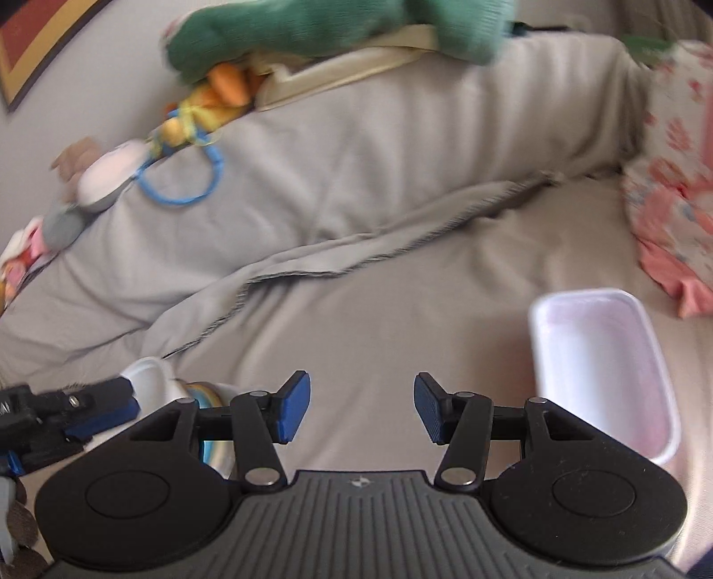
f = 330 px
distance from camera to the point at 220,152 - 45.9cm.
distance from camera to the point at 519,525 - 4.0cm.
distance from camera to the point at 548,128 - 44.8cm.
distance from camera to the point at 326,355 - 38.0cm.
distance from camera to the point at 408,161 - 48.9cm.
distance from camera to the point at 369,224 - 55.1cm.
